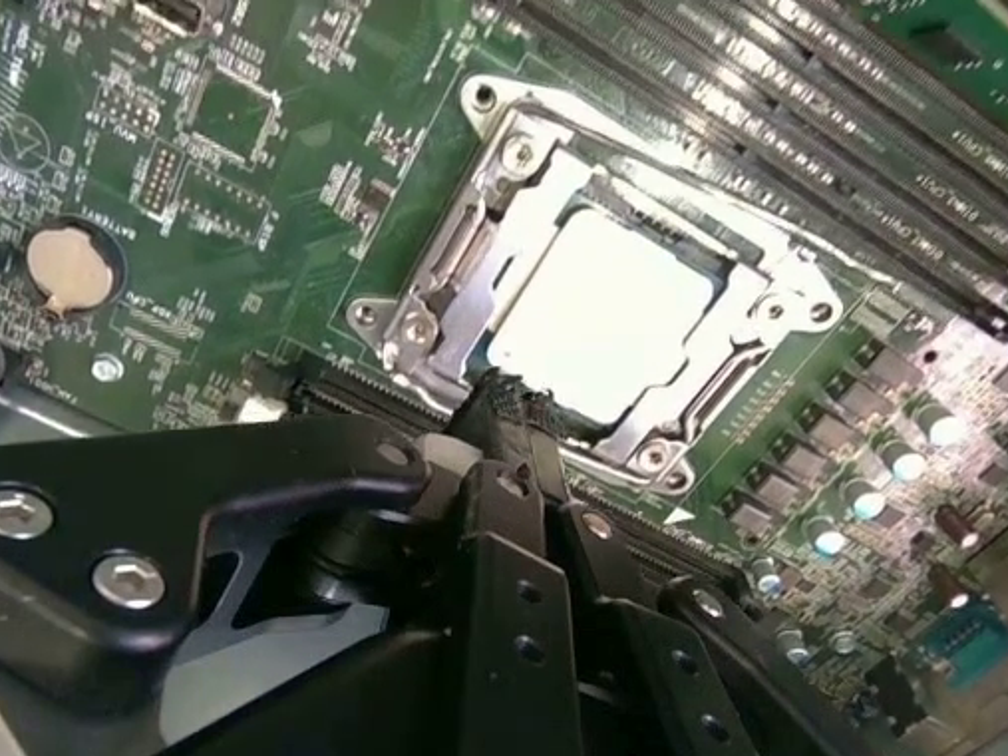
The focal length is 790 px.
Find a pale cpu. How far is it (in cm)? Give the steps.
Position in the image: (613, 307)
Edges: (532, 276), (679, 367)
Size in the image = √((679 − 532)² + (367 − 276)²) = 173 px
Physical size ≈ 4.3 cm
Depth = focal length × physical size / size in the image = 790 × 4.3 / 173 = 19.6 cm
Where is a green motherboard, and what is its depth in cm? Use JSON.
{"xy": [213, 201], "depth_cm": 18.0}
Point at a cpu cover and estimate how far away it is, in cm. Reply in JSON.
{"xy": [472, 321], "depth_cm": 18.5}
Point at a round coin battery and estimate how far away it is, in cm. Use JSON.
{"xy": [78, 261], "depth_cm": 18.2}
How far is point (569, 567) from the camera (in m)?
0.116
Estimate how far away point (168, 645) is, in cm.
6.8
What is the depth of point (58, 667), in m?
0.066
